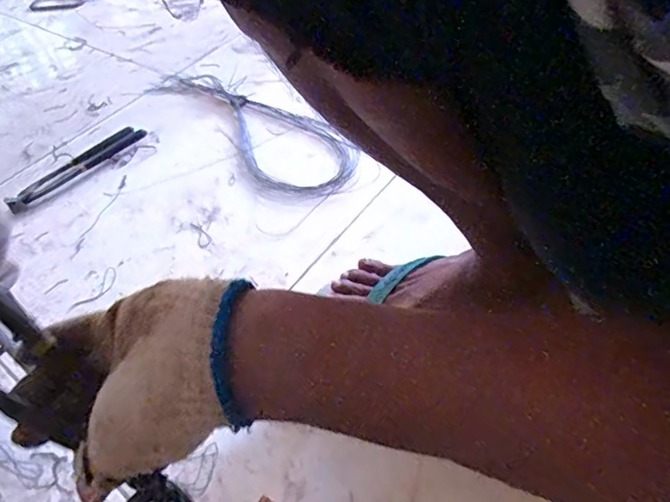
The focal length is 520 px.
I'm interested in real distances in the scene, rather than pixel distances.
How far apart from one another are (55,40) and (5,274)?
0.971 meters

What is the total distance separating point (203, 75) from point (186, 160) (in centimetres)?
24.1

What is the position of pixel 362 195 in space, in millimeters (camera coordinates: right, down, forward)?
(35, -75, 688)

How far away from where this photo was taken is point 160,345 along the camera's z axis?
0.771ft

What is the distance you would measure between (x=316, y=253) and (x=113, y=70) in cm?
62.9

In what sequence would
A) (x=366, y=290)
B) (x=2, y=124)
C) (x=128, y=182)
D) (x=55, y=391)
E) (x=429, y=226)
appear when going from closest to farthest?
(x=55, y=391)
(x=366, y=290)
(x=429, y=226)
(x=128, y=182)
(x=2, y=124)

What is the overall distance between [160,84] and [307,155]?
0.343 meters

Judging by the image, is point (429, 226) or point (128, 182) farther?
point (128, 182)

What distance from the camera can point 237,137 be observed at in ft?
2.587

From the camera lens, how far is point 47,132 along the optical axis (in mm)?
824

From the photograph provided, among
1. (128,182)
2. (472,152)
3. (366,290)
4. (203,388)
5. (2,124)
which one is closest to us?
(203,388)

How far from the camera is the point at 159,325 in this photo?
240 mm

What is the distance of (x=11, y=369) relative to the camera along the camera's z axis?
549mm

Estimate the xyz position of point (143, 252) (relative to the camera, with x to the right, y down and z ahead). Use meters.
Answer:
(-0.243, 0.001, 0.650)

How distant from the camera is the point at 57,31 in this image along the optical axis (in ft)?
3.592

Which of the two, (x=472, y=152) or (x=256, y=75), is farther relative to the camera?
(x=256, y=75)

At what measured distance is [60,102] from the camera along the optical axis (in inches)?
35.14

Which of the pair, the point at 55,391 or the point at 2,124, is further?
the point at 2,124

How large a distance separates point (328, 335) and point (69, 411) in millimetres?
156

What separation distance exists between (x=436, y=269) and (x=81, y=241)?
456 millimetres

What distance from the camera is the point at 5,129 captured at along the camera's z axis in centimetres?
82.2

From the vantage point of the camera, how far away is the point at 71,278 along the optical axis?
626 millimetres

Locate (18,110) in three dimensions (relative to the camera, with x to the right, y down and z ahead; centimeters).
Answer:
(-55.0, -24.4, 86.6)
